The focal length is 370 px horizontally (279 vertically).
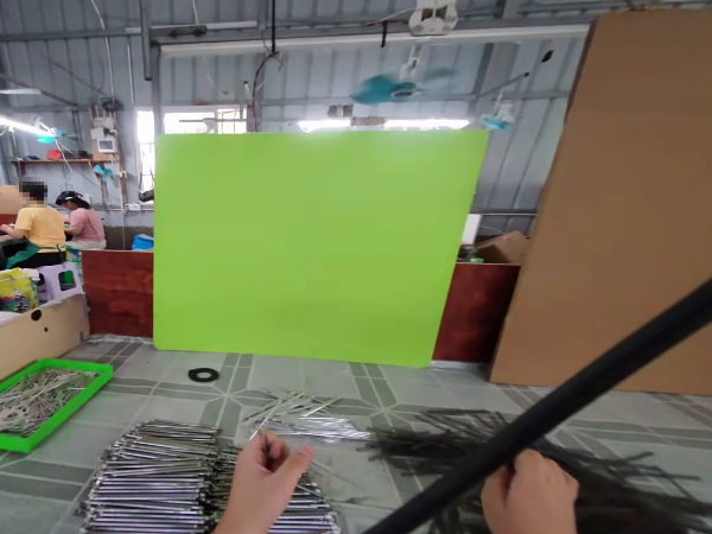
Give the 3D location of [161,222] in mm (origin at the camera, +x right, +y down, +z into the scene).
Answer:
(-400, -134, 722)

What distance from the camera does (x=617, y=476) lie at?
0.598 meters

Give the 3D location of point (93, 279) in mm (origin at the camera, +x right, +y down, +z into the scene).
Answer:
(-601, 27, 734)

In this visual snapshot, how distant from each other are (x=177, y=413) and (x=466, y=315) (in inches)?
26.03

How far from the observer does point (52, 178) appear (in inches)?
134.88

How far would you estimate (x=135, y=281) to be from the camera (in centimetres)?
74.4

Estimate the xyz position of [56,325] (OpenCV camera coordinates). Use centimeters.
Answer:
(-61.0, 15.5, 61.4)

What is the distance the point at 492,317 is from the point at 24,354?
0.975 metres

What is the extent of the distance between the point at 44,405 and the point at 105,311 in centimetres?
37.7

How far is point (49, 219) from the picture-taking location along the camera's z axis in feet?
7.887

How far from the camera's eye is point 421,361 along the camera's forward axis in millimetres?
897

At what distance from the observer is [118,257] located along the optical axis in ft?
2.388

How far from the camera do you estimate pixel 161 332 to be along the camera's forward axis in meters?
0.749

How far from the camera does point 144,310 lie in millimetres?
769

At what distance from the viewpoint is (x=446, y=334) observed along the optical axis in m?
0.942

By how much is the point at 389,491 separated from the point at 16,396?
584 mm
